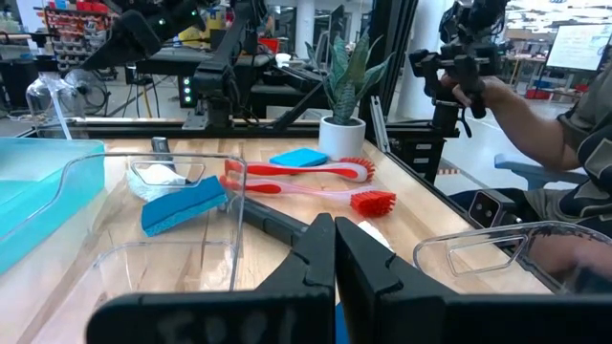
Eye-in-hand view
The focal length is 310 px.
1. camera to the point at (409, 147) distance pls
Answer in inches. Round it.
around 35 in
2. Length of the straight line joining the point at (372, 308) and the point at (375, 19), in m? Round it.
around 0.85 m
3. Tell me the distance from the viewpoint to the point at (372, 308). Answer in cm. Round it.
around 6 cm
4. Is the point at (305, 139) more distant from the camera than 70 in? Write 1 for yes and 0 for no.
0
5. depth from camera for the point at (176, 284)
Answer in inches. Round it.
around 13 in
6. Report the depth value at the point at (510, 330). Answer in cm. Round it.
around 4 cm
